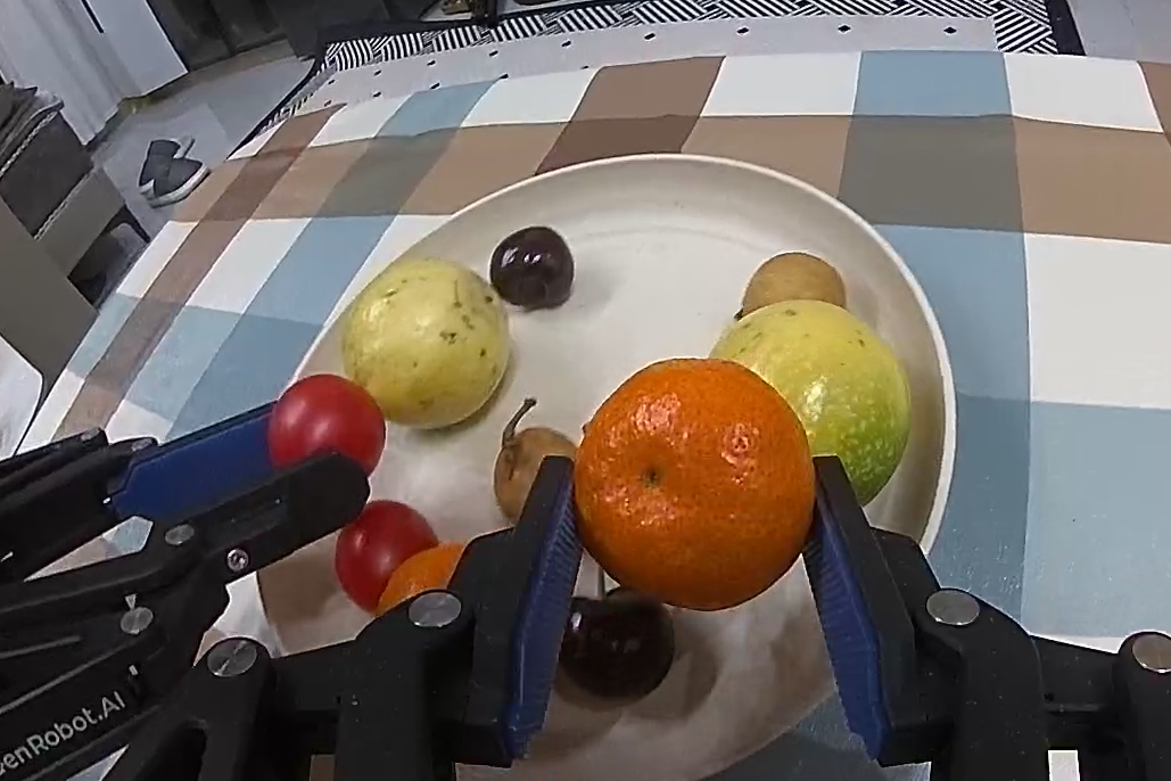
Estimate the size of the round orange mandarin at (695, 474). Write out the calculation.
Real size ≈ 4.0 cm
Opposite edges: (695, 359), (695, 609)
Size in the image = 609 - 359 = 250 px
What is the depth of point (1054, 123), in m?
0.238
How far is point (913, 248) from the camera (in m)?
0.215
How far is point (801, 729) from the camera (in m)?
0.132
